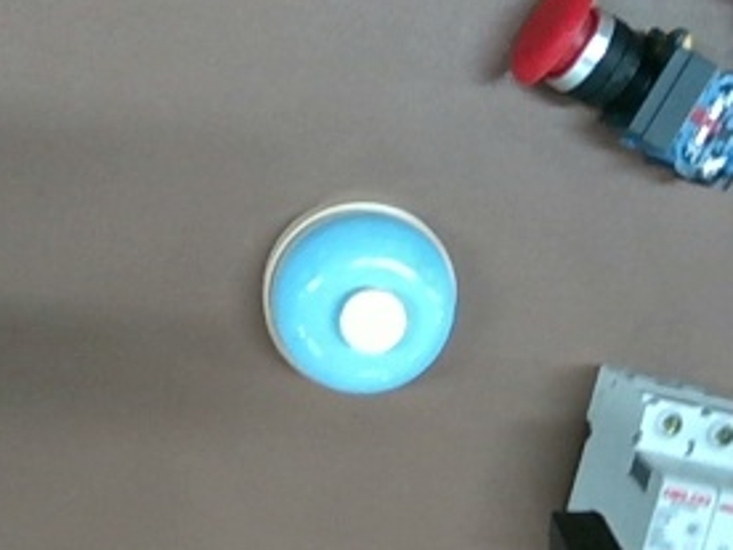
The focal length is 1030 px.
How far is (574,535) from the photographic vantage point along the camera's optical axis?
14.5cm

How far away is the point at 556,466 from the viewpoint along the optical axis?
378 millimetres

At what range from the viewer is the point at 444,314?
0.331m

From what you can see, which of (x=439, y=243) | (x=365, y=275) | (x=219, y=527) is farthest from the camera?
(x=219, y=527)

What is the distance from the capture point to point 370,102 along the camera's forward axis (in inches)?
13.49

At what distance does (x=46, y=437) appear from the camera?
1.165 feet

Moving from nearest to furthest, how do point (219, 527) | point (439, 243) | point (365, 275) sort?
point (365, 275) < point (439, 243) < point (219, 527)

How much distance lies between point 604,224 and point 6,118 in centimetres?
20.6

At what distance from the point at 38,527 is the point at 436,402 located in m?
0.145

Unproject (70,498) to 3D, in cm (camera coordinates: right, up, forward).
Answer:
(-10.3, -7.6, 36.1)

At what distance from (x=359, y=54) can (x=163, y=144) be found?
2.84 inches

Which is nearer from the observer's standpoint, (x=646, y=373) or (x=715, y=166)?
(x=715, y=166)

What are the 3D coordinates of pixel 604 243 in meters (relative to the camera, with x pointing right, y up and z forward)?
(0.082, 0.012, 0.363)

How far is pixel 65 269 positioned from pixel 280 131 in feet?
0.282

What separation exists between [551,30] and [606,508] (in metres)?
0.154

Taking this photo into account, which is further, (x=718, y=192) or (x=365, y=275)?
(x=718, y=192)

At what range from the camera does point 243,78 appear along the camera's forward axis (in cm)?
33.6

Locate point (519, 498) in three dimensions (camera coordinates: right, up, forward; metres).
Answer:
(0.054, -0.078, 0.379)

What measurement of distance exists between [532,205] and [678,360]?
3.06 inches

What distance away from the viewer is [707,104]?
1.069 ft

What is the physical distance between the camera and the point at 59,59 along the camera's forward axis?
32.8cm

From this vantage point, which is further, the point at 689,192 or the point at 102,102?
the point at 689,192

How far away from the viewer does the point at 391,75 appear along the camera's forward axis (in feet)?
1.121
